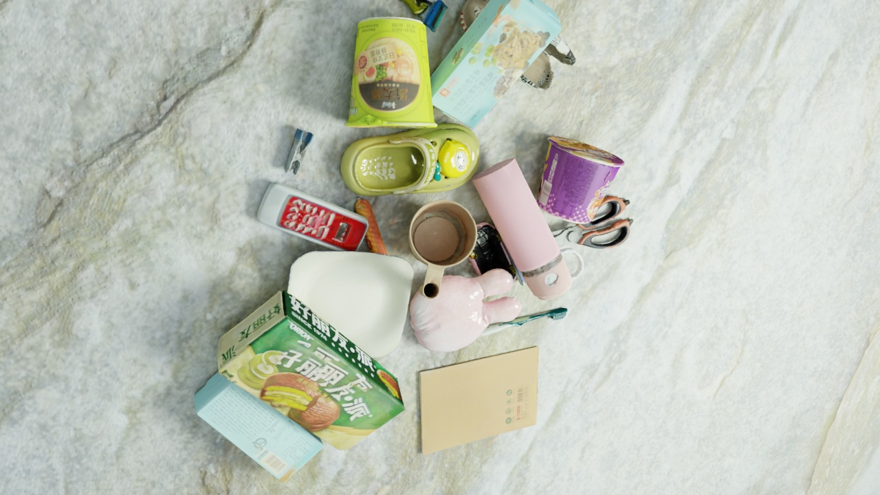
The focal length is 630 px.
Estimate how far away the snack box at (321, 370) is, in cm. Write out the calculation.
Opposite edges: (239, 322), (381, 426)
Actual size parallel to the image plane ~ 23.0 cm
Size in pixels = sqrt((381 - 239)**2 + (426 - 322)**2) = 176 px
Depth = focal length * actual size / size in pixels = 630 * 23.0 / 176 = 82.3 cm
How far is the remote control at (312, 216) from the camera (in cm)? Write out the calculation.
Opposite edges: (261, 199), (364, 238)
Actual size parallel to the image plane ~ 13.8 cm
Size in pixels = sqrt((364 - 261)**2 + (238 - 199)**2) = 110 px
Depth = focal length * actual size / size in pixels = 630 * 13.8 / 110 = 79.0 cm
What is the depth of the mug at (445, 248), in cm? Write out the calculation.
Opposite edges: (434, 201), (434, 297)
Actual size parallel to the image plane ~ 12.6 cm
Size in pixels = 297 - 201 = 96 px
Depth = focal length * actual size / size in pixels = 630 * 12.6 / 96 = 82.7 cm
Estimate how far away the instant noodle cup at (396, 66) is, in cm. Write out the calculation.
Opposite edges: (391, 17), (391, 127)
Actual size parallel to the image plane ~ 13.2 cm
Size in pixels = 127 - 17 = 110 px
Depth = focal length * actual size / size in pixels = 630 * 13.2 / 110 = 75.6 cm
